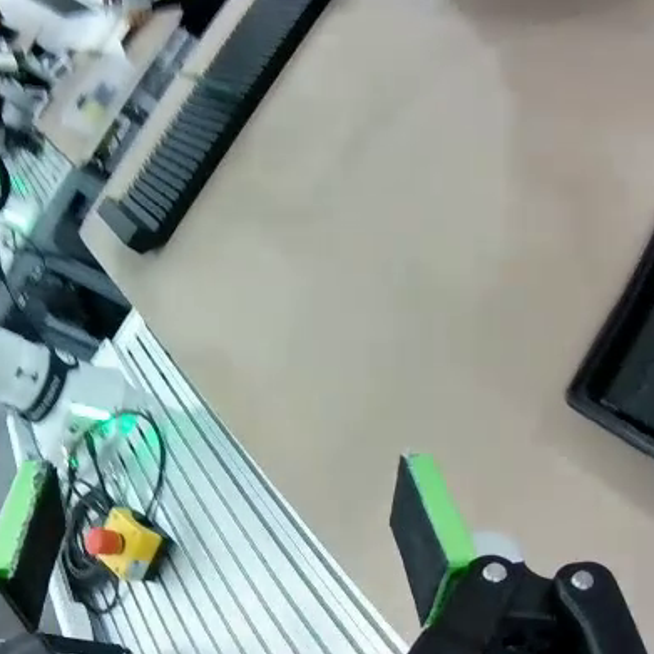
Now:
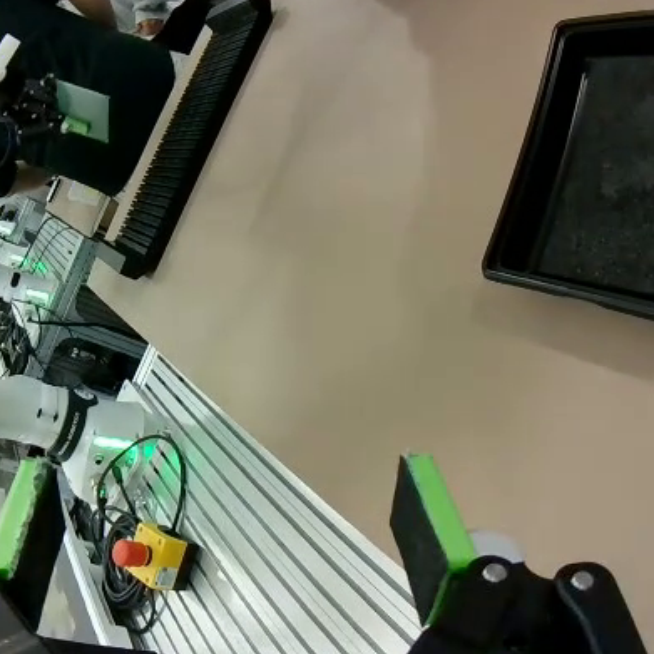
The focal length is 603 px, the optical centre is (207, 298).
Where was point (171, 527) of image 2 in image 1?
[144, 515]
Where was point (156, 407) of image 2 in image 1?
[138, 379]
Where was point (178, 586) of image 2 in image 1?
[146, 577]
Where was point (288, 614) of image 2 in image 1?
[262, 632]
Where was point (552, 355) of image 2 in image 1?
[611, 495]
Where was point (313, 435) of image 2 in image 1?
[338, 498]
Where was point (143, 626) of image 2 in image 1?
[103, 607]
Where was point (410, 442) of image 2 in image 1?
hidden
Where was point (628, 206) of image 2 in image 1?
out of view
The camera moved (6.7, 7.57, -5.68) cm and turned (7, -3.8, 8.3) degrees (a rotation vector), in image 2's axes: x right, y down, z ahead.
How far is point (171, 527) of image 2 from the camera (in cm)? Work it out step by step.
Match in image 1: (144, 515)
Lens distortion: too large to triangulate
Depth by eye ~ 84.3 cm
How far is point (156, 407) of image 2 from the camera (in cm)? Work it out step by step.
Match in image 1: (138, 379)
Lens distortion: small
Without the rotation = (138, 379) rotated by (-7, 3.8, -8.3) degrees = (195, 461)
Disparity in y = 461 - 407 = 54 px
Pixels from centre = 461 - 298 = 163 px
Depth = (focal length * move down - pixels from centre * move ahead) / disparity = (603 * 7.57 - 163 * (-5.68)) / 54 = (4564.71 - (-925.84)) / 54 = 5490.55 / 54 = 101.7 cm
